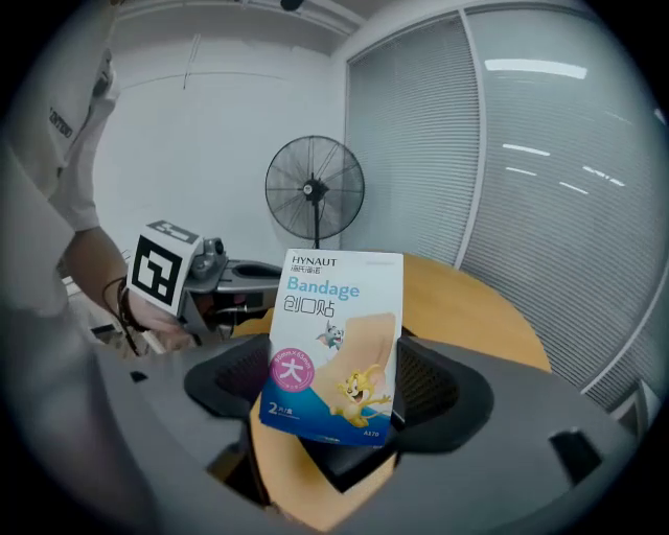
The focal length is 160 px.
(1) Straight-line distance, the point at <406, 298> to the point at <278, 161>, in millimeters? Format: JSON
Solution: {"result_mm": 1211}
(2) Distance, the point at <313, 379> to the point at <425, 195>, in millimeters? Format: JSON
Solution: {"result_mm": 1022}
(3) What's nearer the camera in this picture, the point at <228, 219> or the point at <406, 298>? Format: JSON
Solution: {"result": "point at <406, 298>"}
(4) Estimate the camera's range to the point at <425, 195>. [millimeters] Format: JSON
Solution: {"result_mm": 808}
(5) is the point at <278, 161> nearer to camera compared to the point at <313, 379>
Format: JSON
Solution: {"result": false}
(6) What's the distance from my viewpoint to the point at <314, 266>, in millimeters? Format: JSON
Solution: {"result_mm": 101}
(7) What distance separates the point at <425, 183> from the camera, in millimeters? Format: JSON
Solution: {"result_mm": 785}
